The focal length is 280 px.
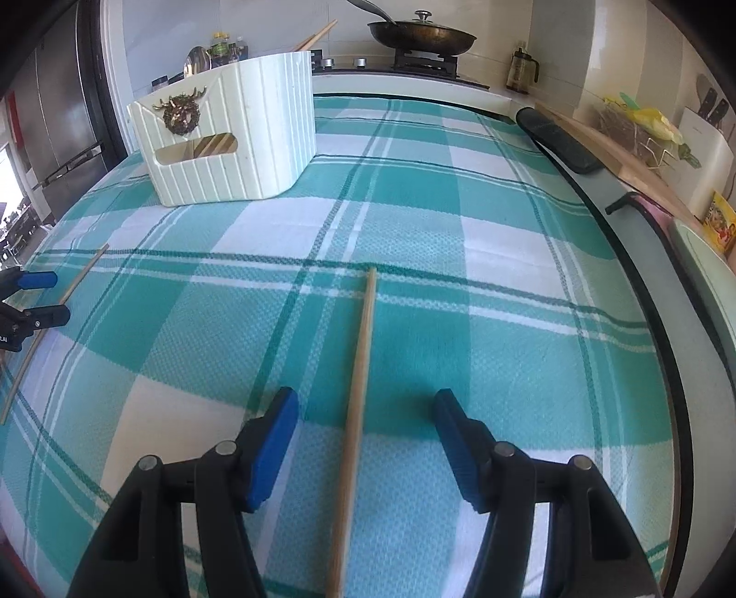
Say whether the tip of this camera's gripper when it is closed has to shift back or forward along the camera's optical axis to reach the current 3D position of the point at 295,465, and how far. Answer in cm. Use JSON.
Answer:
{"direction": "back", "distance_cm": 2.5}

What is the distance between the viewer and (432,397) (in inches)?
4.78

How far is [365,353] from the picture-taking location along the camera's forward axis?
13.4cm

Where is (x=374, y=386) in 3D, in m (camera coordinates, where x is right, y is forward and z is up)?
(0.005, 0.125, -0.031)

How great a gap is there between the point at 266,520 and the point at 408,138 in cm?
40.0

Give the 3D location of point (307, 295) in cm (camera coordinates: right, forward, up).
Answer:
(-3.1, 15.6, 1.3)

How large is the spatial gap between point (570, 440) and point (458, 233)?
6.05 inches

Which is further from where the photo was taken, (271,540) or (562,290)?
(562,290)

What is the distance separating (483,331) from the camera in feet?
0.465

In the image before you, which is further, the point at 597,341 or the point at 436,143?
the point at 436,143

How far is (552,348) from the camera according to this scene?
135mm

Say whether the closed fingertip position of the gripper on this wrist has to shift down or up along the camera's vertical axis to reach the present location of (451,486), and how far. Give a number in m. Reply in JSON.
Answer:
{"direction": "down", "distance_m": 0.033}

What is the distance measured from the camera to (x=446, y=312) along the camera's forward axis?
0.149 meters

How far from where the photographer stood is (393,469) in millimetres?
103

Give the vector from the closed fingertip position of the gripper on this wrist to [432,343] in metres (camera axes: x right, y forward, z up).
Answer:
(0.033, 0.008, 0.024)

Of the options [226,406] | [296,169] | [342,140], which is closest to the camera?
[226,406]

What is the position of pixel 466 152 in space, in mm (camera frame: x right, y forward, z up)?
(130, 293, 209)

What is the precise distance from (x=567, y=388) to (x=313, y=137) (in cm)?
31.0

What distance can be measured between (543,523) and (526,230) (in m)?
0.209

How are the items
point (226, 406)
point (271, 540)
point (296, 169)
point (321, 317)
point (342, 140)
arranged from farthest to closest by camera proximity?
point (342, 140) > point (296, 169) > point (321, 317) > point (226, 406) > point (271, 540)

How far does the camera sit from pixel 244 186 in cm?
20.6

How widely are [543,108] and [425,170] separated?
0.341 meters

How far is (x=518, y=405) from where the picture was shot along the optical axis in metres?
0.117

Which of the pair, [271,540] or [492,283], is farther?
[492,283]

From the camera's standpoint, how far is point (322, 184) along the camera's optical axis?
0.229 meters

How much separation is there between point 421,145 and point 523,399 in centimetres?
30.7

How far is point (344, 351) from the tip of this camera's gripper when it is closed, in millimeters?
24
